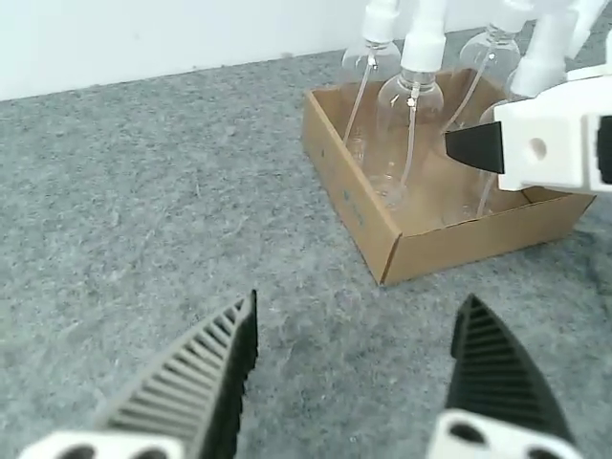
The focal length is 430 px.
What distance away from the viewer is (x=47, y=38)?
34.2cm

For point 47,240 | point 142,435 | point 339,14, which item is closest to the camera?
point 142,435

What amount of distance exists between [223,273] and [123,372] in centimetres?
7.0

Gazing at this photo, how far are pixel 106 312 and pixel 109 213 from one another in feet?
0.223

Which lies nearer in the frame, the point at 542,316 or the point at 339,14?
the point at 542,316

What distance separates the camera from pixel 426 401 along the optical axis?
0.207 metres

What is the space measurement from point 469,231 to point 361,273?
0.207 feet

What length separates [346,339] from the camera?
0.732ft

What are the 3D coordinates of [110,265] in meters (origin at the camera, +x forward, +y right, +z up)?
(0.245, -0.110, -0.018)

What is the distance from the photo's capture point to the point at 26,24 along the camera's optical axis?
33.2 cm

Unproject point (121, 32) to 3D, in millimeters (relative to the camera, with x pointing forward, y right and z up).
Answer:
(359, -152, 166)

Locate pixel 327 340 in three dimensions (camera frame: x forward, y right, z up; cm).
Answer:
(22.3, 1.2, -5.6)

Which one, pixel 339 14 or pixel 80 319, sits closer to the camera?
pixel 80 319

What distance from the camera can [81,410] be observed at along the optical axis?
19.9 centimetres

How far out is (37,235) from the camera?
0.257 meters

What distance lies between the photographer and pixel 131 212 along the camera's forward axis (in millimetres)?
268

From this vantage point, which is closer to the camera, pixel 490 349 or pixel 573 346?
pixel 490 349

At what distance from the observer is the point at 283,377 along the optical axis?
8.31 inches

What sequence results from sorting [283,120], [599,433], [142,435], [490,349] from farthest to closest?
1. [283,120]
2. [599,433]
3. [490,349]
4. [142,435]

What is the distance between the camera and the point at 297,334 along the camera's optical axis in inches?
8.83

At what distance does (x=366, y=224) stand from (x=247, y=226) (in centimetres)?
7.3

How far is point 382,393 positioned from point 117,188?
20.4 centimetres

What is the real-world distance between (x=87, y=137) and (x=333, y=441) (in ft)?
0.855
